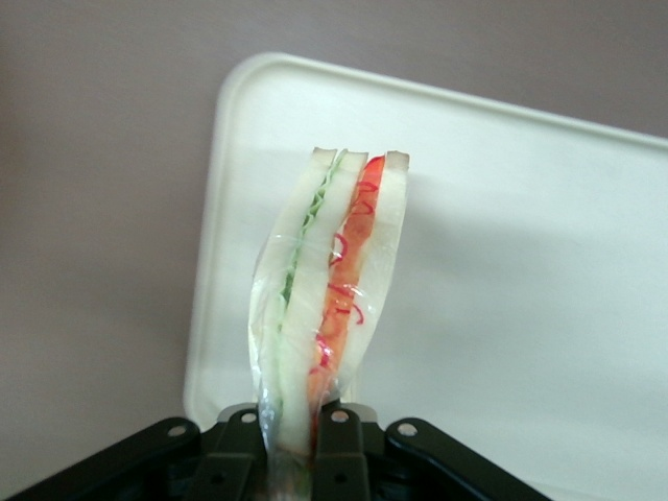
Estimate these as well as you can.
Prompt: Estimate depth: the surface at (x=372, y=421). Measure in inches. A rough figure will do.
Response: 5 in

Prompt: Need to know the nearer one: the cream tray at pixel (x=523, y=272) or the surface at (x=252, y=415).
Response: the surface at (x=252, y=415)

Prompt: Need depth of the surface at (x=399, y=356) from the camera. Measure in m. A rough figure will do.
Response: 0.28 m

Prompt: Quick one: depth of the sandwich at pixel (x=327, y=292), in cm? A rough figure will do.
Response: 13 cm

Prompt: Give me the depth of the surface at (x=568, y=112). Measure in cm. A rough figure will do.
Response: 23 cm

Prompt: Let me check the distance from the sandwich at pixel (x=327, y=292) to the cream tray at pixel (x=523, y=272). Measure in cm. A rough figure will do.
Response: 18 cm

